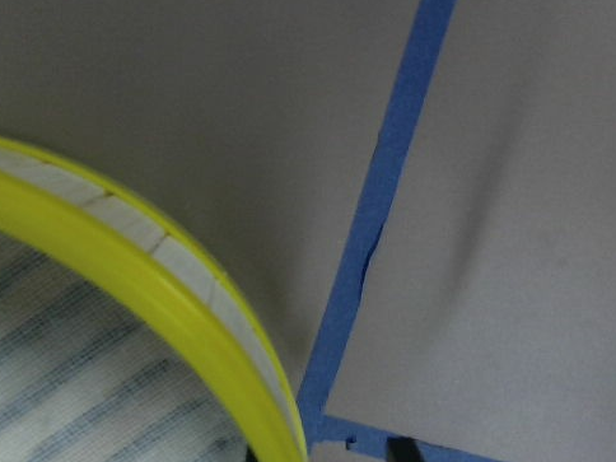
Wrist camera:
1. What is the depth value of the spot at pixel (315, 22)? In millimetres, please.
around 166 millimetres
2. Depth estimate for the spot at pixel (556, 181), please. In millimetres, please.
around 180 millimetres
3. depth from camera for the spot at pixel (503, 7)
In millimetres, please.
around 171 millimetres
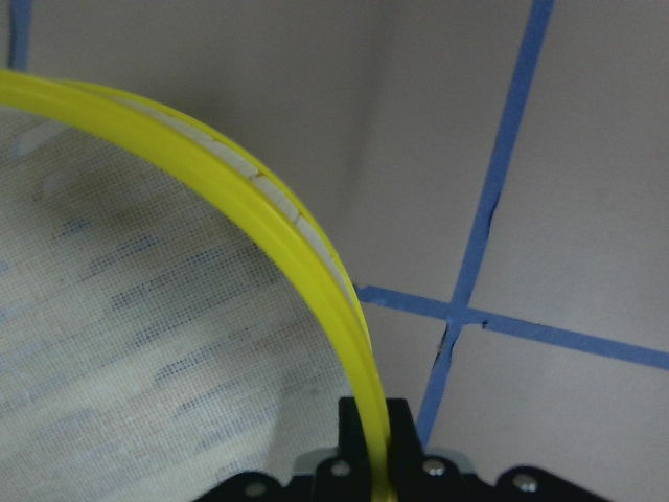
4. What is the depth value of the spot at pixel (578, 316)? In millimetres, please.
around 259 millimetres
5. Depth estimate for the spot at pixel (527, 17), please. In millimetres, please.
around 226 millimetres
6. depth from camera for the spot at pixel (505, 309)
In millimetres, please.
around 258 millimetres
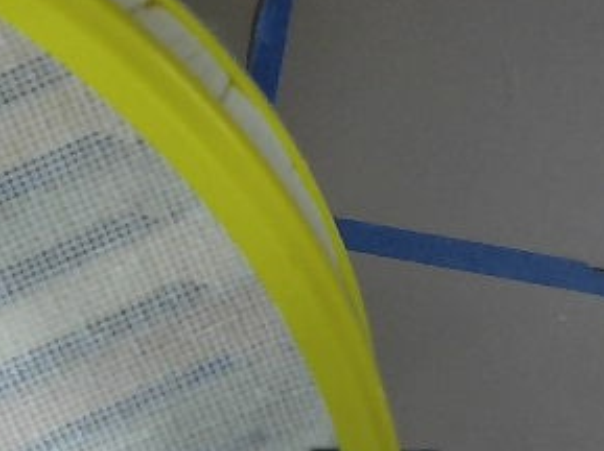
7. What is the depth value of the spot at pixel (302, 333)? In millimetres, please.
around 128 millimetres
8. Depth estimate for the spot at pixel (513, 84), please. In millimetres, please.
around 278 millimetres
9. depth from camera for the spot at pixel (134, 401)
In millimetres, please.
around 163 millimetres
